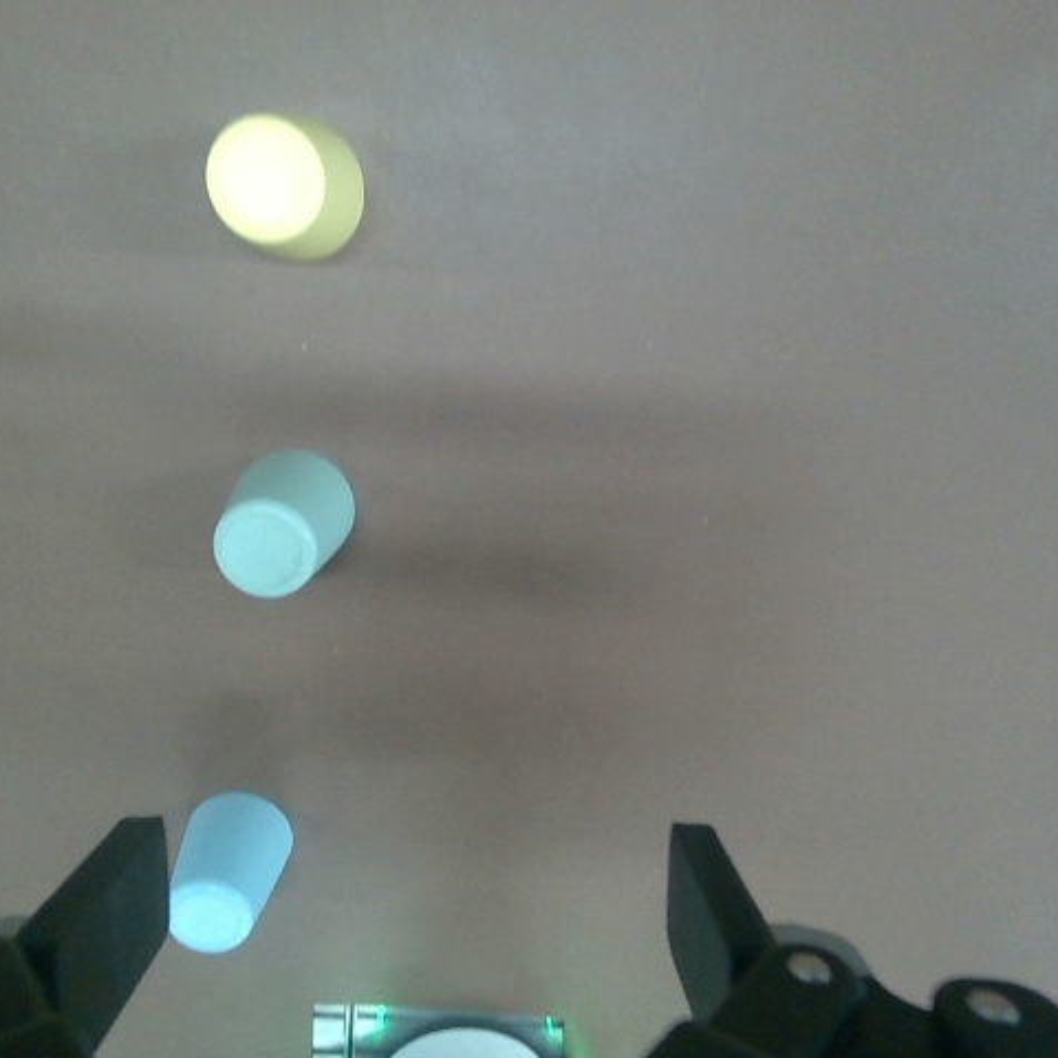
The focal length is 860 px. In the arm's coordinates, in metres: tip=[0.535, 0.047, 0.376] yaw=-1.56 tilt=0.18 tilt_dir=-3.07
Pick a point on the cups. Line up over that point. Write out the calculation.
Cups: at (281, 523)
Going straight down, the gripper lands at: (452, 447)
Gap right in the image: about -0.089 m
Gap up in the image: about -0.022 m
Image right, in the arm's axes = (cos(yaw), sin(yaw)) = (cos(-1.56), sin(-1.56)) = (0.011, -1.000)
Image up, in the arm's axes = (-sin(yaw), cos(yaw)) = (1.000, 0.011)
Move = gap right * image right + gap up * image up = -0.089 * (0.011, -1.000) + (-0.022) * (1.000, 0.011) = (-0.023, 0.089) m
Target = tip + move = (0.535, 0.047) + (-0.023, 0.089) = (0.512, 0.136) m
Distance to move = sqrt((-0.023)^2 + 0.089^2) = 0.092 m
Already lined up (within 0.02 m)? 0.092 >= 0.02, so no
